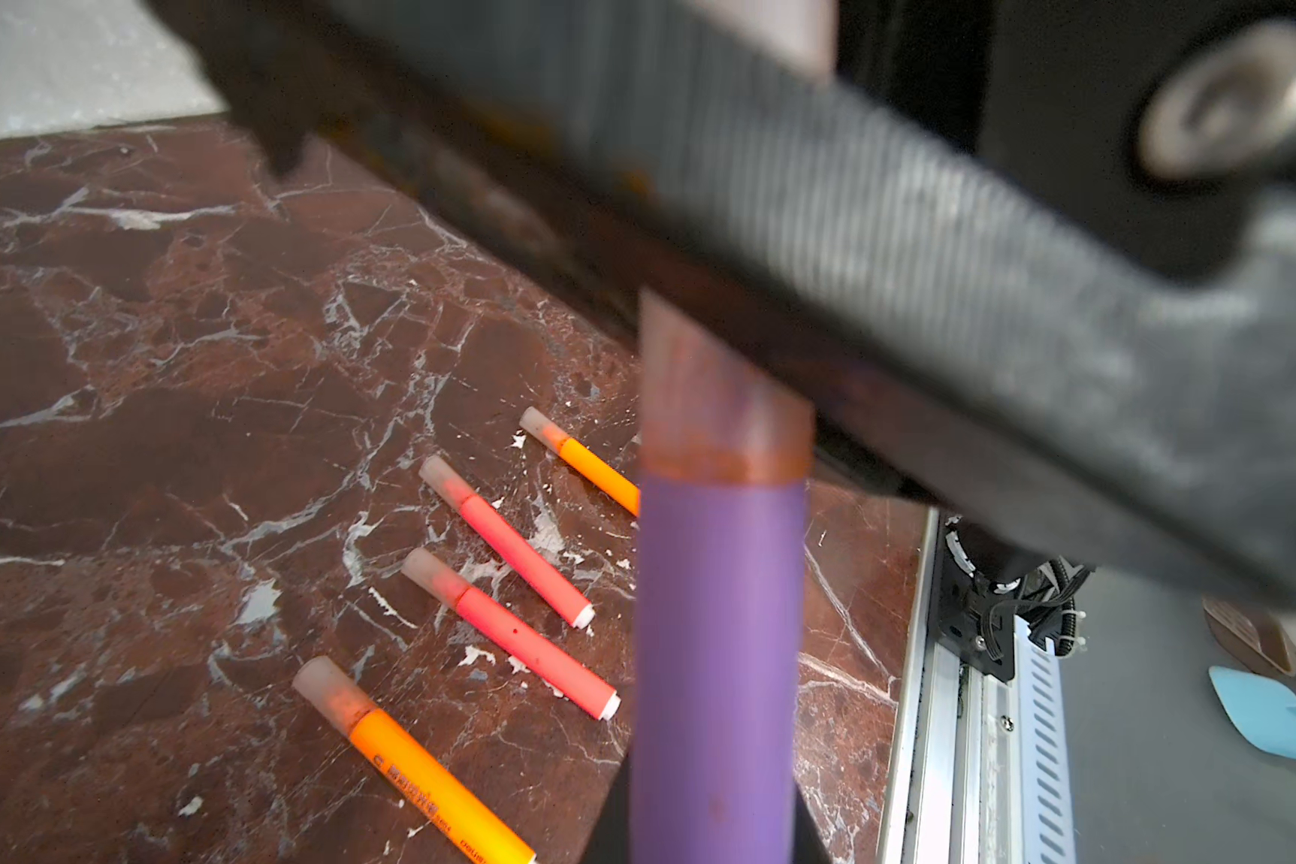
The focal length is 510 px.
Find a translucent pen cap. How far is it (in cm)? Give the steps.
Position in the image: (435, 471)
Opposite edges: (424, 461), (465, 500)
Size in pixels = √((465 − 424)² + (500 − 461)²) = 57 px
Physical size ≈ 3.5 cm
Depth = focal length × physical size / size in pixels = 510 × 3.5 / 57 = 31.3 cm
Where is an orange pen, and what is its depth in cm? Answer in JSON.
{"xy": [540, 427], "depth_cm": 35.4}
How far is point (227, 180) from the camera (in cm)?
39.6
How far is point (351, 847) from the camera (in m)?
0.21
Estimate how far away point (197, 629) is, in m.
0.23
